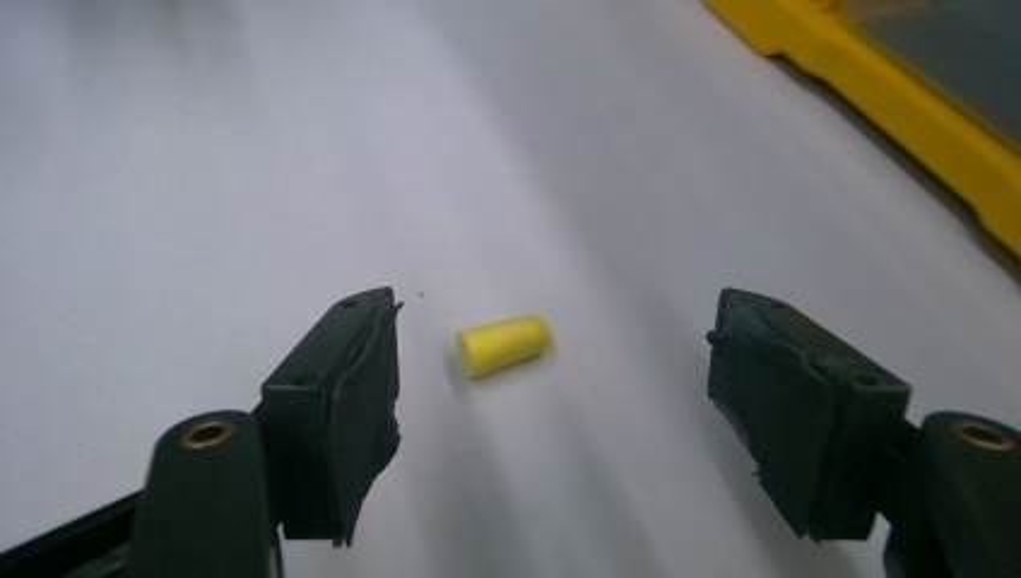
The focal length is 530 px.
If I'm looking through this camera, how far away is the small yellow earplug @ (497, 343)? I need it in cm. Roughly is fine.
Somewhere near 13 cm.

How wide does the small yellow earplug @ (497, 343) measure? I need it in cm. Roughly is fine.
It's about 1 cm across.

